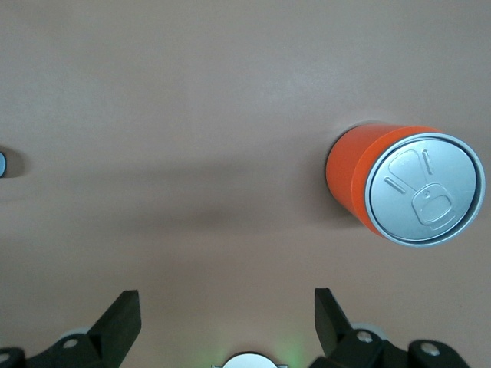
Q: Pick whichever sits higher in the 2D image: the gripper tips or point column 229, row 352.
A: The gripper tips are higher in the 2D image.
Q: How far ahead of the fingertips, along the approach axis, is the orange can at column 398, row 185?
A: Still 25.1 centimeters.
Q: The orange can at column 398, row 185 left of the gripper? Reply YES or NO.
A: NO
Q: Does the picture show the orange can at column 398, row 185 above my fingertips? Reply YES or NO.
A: YES.
